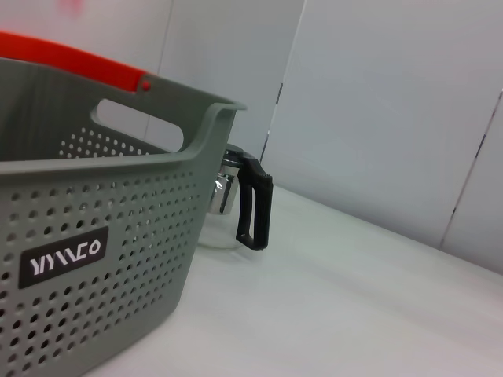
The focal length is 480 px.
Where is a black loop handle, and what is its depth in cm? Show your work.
Position in the image: (252, 176)
Opposite edges: (253, 249), (256, 159)
Apparent size = √((256 − 253)² + (249 − 159)²) = 90 px
Physical size ≈ 10.8 cm
Depth = focal length × physical size / apparent size = 480 × 10.8 / 90 = 57.6 cm
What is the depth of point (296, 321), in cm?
47.9
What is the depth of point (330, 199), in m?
0.96
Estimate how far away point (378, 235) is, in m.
0.85
